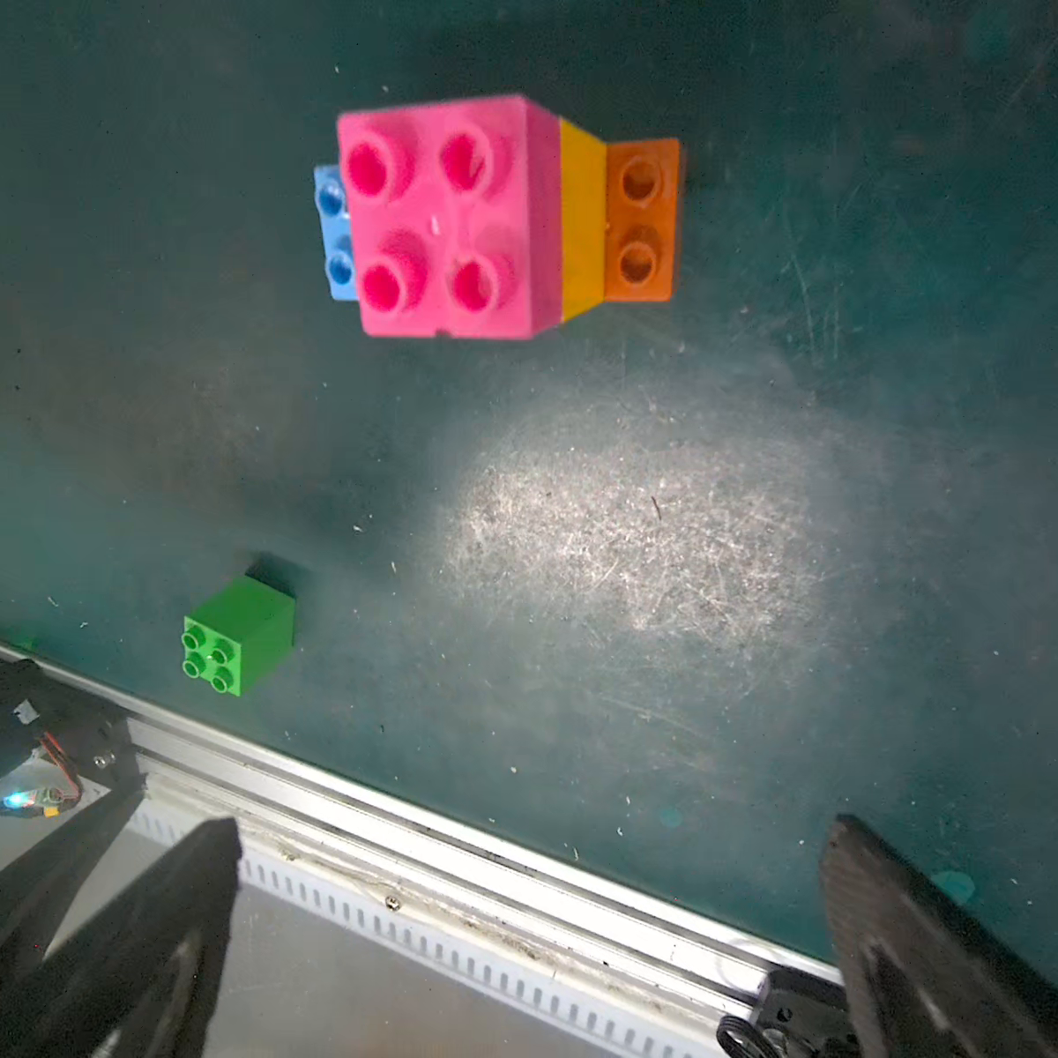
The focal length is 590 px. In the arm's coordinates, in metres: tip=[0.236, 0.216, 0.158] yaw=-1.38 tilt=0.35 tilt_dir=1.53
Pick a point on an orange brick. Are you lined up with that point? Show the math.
Orange brick: at (644, 218)
Spot straight below the gripper: (646, 517)
Offset right in the picture: about 0.001 m
Offset up in the picture: about 0.093 m
Picture right, in the arm's axes = (cos(yaw), sin(yaw)) = (cos(-1.38), sin(-1.38)) = (0.190, -0.982)
Picture up, in the arm's axes = (-sin(yaw), cos(yaw)) = (0.982, 0.190)
Move = offset right * picture right + offset up * picture up = 0.001 * (0.190, -0.982) + 0.093 * (0.982, 0.190) = (0.092, 0.017) m
Goal = tip + move = (0.236, 0.216) + (0.092, 0.017) = (0.328, 0.233) m
Length of the move = sqrt(0.092^2 + 0.017^2) = 0.094 m
Lined up (within 0.02 m)? 0.094 >= 0.02, so no
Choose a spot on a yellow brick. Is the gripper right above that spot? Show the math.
Yellow brick: at (582, 218)
Spot straight below the gripper: (646, 517)
Offset right in the picture: about -0.009 m
Offset up in the picture: about 0.091 m
Picture right, in the arm's axes = (cos(yaw), sin(yaw)) = (cos(-1.38), sin(-1.38)) = (0.190, -0.982)
Picture up, in the arm's axes = (-sin(yaw), cos(yaw)) = (0.982, 0.190)
Move = offset right * picture right + offset up * picture up = -0.009 * (0.190, -0.982) + 0.091 * (0.982, 0.190) = (0.088, 0.026) m
Goal = tip + move = (0.236, 0.216) + (0.088, 0.026) = (0.324, 0.242) m
Length of the move = sqrt(0.088^2 + 0.026^2) = 0.092 m
Lined up (within 0.02 m)? 0.092 >= 0.02, so no
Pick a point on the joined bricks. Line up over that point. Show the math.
Joined bricks: at (480, 218)
Spot straight below the gripper: (646, 517)
Offset right in the picture: about -0.016 m
Offset up in the picture: about 0.090 m
Picture right, in the arm's axes = (cos(yaw), sin(yaw)) = (cos(-1.38), sin(-1.38)) = (0.190, -0.982)
Picture up, in the arm's axes = (-sin(yaw), cos(yaw)) = (0.982, 0.190)
Move = offset right * picture right + offset up * picture up = -0.016 * (0.190, -0.982) + 0.090 * (0.982, 0.190) = (0.085, 0.033) m
Goal = tip + move = (0.236, 0.216) + (0.085, 0.033) = (0.321, 0.249) m
Length of the move = sqrt(0.085^2 + 0.033^2) = 0.091 m
Lined up already (within 0.02 m)? 0.091 >= 0.02, so no
